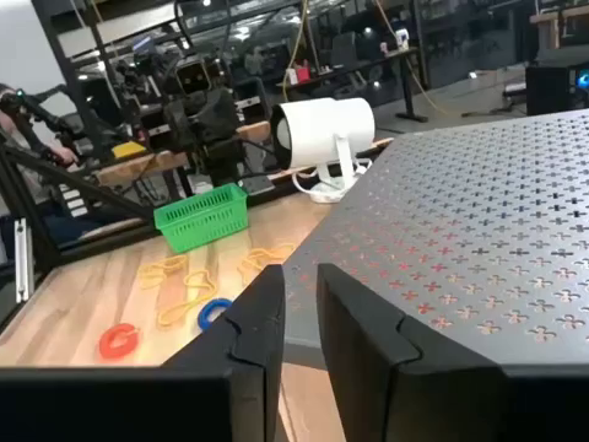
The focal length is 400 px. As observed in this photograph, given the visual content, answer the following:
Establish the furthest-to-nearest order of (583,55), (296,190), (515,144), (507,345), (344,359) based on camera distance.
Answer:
1. (583,55)
2. (296,190)
3. (515,144)
4. (507,345)
5. (344,359)

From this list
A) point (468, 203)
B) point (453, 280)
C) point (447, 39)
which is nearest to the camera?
point (453, 280)

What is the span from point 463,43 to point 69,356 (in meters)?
5.337

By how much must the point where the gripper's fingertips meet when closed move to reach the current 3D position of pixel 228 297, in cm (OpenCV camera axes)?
(-8.4, 7.6, 37.6)

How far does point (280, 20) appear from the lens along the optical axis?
11.477 ft

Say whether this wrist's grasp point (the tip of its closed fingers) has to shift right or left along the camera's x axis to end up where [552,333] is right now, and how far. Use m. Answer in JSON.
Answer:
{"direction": "right", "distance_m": 0.086}

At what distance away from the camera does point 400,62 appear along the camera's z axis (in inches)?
184.26

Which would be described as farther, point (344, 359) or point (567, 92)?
point (567, 92)

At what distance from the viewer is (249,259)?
0.563m

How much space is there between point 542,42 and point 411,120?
60.25 inches

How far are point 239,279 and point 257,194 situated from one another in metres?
0.277

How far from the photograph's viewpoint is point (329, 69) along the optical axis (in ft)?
12.981

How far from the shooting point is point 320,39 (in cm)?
388.4

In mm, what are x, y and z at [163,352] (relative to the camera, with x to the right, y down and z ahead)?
(-138, 139, 413)

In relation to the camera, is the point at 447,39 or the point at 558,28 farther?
the point at 447,39

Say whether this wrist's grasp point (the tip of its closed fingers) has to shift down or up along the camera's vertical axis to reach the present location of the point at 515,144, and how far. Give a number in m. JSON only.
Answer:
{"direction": "up", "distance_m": 0.076}

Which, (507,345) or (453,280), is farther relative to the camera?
(453,280)

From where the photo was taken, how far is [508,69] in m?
4.992

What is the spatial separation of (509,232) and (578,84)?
3.558m

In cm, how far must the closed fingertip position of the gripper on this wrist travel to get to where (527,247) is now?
13.2

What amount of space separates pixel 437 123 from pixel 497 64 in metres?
1.302

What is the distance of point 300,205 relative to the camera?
71.2 centimetres

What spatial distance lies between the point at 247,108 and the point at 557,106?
335.0 centimetres

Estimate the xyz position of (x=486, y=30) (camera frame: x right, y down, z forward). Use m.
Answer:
(2.231, -2.226, 4.759)

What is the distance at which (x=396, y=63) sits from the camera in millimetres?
4673

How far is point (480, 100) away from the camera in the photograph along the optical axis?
464.0 centimetres

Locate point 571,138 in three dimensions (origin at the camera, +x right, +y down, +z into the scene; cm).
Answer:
(19.6, -5.9, 29.5)
